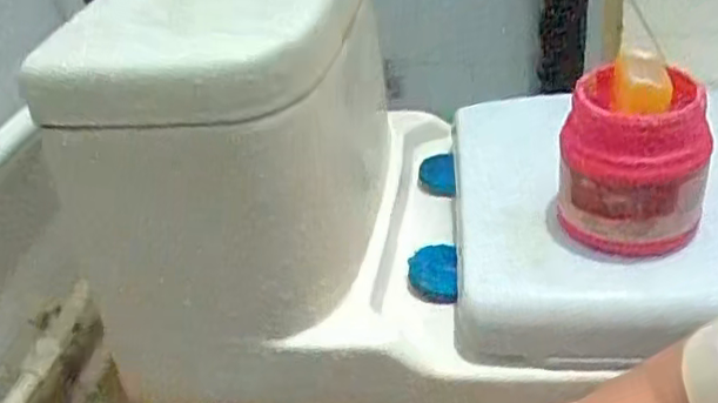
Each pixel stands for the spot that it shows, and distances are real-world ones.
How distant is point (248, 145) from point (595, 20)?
2.729 feet

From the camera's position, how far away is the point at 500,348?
1.839 ft

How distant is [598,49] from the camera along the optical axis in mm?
1212

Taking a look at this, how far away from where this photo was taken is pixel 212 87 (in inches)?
18.01

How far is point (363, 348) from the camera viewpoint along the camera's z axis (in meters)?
0.555

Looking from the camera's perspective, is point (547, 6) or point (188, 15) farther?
point (547, 6)

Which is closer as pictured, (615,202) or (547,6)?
(615,202)

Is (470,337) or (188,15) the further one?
(188,15)

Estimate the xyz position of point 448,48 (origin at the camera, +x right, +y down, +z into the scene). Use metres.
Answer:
(0.107, -0.183, 0.930)

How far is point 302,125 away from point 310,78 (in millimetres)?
47

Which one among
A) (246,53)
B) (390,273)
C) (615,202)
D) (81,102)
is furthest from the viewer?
(246,53)

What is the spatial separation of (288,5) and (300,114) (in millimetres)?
186

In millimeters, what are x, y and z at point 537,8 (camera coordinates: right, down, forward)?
(248, -268, 1078)

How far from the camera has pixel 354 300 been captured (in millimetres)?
602

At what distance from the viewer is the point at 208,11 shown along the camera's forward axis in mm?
632

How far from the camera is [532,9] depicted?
107.3 centimetres

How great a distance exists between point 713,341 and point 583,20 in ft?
2.890

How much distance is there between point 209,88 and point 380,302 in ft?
0.781

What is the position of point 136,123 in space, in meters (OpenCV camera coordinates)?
(-0.136, -0.047, 0.475)

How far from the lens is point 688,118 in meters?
0.495

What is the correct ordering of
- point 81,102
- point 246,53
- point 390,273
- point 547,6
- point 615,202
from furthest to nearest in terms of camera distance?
point 547,6
point 246,53
point 390,273
point 615,202
point 81,102

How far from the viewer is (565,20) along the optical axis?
110.8 cm

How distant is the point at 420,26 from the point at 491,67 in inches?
9.99
